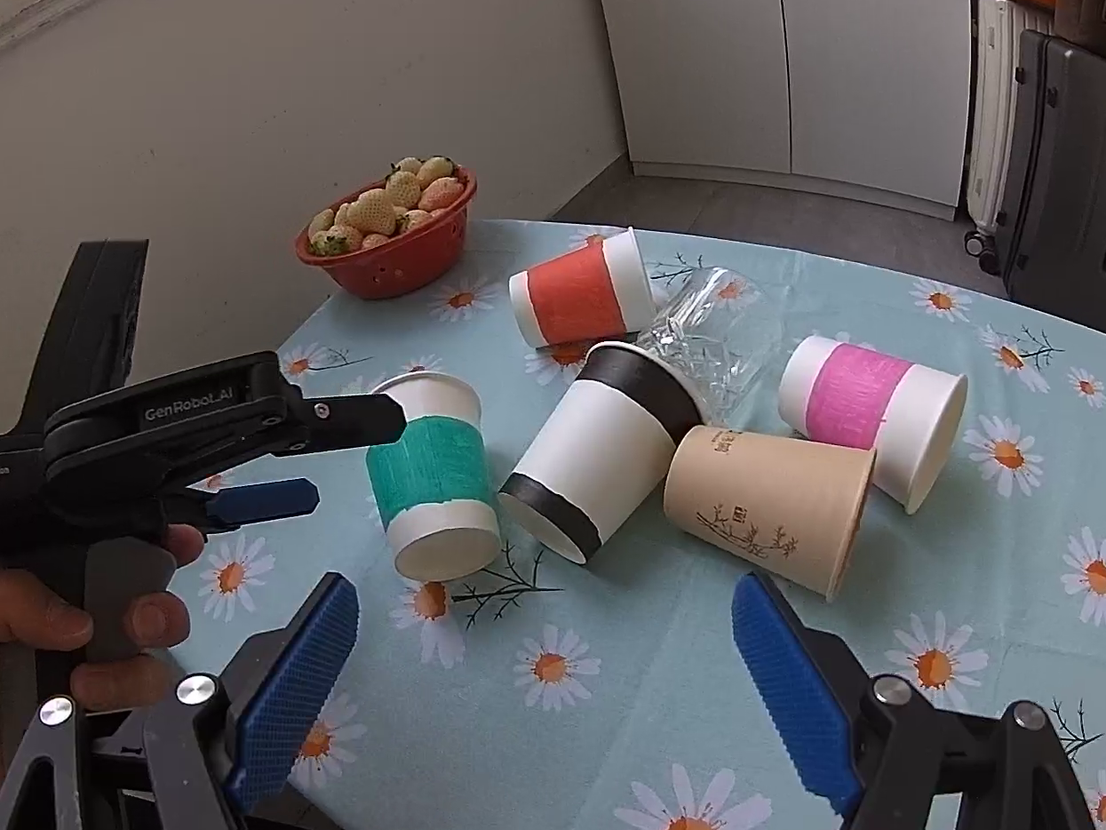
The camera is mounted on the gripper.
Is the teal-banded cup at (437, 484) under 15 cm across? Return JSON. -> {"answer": true}
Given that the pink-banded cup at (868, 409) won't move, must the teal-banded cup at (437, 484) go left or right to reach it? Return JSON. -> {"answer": "right"}
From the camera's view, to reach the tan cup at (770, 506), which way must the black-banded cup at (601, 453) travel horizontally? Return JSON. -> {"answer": "right"}
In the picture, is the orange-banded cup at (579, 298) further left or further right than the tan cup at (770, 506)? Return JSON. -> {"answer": "left"}
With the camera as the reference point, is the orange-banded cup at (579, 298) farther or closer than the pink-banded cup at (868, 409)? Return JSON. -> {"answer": "farther"}
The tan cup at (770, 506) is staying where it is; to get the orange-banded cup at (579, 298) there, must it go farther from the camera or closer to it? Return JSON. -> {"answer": "closer"}
